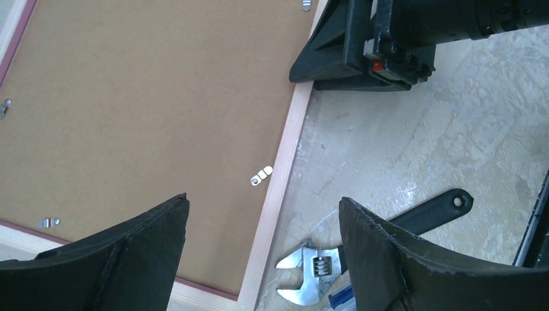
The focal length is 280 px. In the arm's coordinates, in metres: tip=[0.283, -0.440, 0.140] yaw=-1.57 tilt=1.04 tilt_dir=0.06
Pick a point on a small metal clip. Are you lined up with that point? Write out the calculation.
Small metal clip: at (265, 172)
Where the gripper would land if lowered vertically: (280, 208)
Error right in the picture ≈ -0.013 m
Error up in the picture ≈ 0.033 m
Picture right, in the arm's axes = (cos(yaw), sin(yaw)) = (cos(-1.57), sin(-1.57)) = (0.001, -1.000)
Picture up, in the arm's axes = (-sin(yaw), cos(yaw)) = (1.000, 0.001)
Move = error right × picture right + error up × picture up = -0.013 × (0.001, -1.000) + 0.033 × (1.000, 0.001) = (0.033, 0.013) m
Target = tip + move = (0.283, -0.440) + (0.033, 0.013) = (0.316, -0.427) m
Distance to move = √(0.033² + 0.013²) = 0.035 m
Lined up (within 0.02 m)? 0.035 ≥ 0.02, so no
